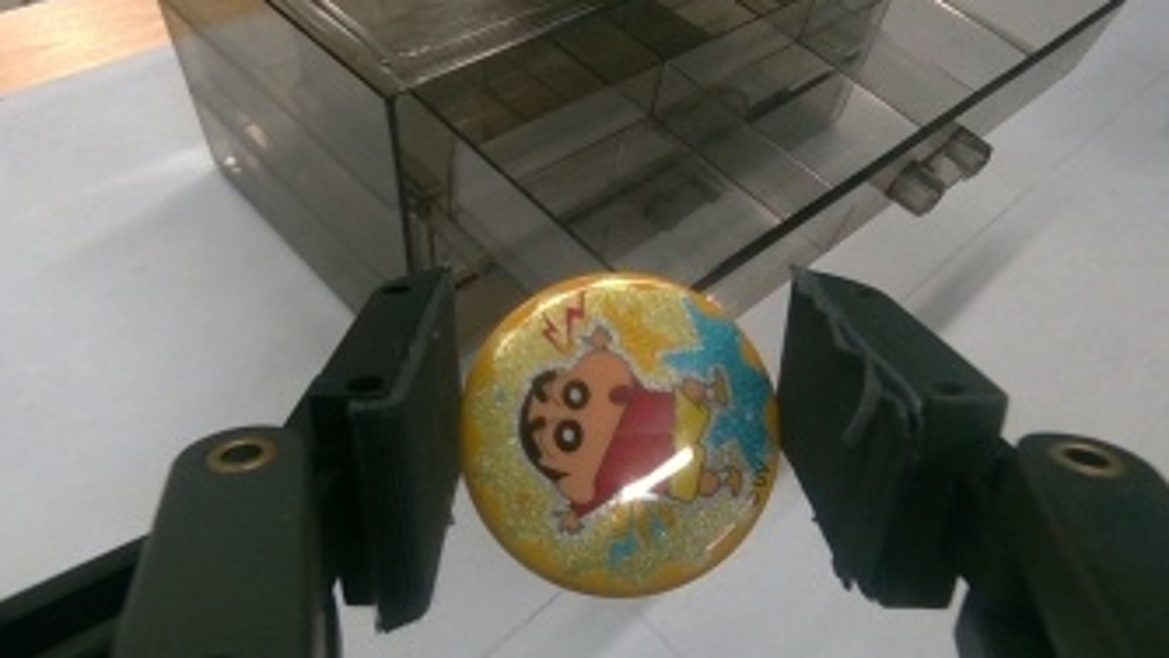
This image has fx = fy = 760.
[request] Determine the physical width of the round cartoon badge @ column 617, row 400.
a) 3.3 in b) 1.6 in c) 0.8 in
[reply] b
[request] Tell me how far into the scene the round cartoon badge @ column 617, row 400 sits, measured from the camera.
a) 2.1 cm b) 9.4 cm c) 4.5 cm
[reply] b
